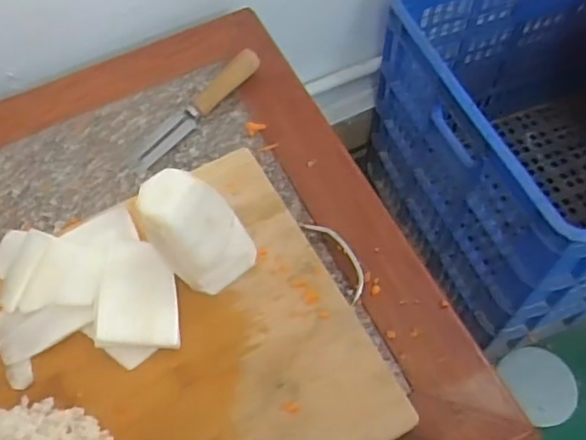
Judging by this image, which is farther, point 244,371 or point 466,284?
point 466,284

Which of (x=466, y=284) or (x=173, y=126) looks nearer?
(x=173, y=126)

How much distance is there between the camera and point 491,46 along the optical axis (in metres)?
0.944

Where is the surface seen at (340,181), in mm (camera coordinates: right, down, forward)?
(42, -35, 532)

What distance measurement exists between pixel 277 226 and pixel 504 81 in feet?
2.360

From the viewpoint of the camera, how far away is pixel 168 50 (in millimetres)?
638

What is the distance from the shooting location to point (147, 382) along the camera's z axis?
0.434 metres

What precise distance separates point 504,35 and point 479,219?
37.5 cm

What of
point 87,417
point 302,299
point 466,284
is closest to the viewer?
point 87,417

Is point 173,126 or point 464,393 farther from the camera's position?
point 173,126

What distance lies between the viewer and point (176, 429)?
41.6cm

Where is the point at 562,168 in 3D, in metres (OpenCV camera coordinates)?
(0.487, -0.093, 1.077)

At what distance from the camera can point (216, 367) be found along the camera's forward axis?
435 millimetres

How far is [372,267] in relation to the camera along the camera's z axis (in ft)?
1.622

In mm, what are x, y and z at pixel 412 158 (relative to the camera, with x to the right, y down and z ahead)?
(174, -90, 870)

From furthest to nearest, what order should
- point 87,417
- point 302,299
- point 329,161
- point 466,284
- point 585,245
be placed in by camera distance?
point 466,284 → point 585,245 → point 329,161 → point 302,299 → point 87,417

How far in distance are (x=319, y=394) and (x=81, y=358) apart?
17.8 centimetres

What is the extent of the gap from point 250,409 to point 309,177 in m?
0.217

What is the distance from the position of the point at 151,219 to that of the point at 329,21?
577 mm

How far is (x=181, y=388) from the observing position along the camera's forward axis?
1.411 ft

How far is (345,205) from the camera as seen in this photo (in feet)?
1.710

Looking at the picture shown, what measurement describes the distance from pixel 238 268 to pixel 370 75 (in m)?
0.562

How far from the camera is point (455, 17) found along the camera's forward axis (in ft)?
2.800
